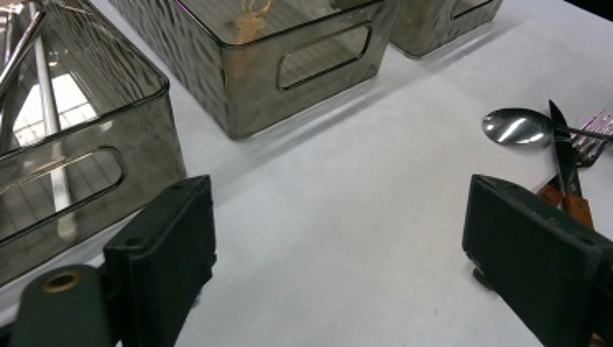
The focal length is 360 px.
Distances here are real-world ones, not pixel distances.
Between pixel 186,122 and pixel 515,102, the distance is 28 centimeters.
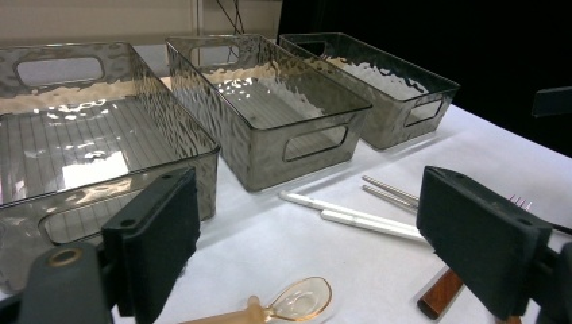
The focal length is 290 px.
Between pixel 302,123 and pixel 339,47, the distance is 38 centimeters.
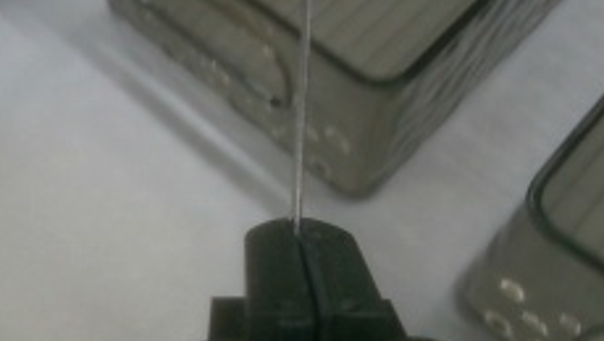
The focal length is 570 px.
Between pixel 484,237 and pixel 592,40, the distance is 10 centimeters.
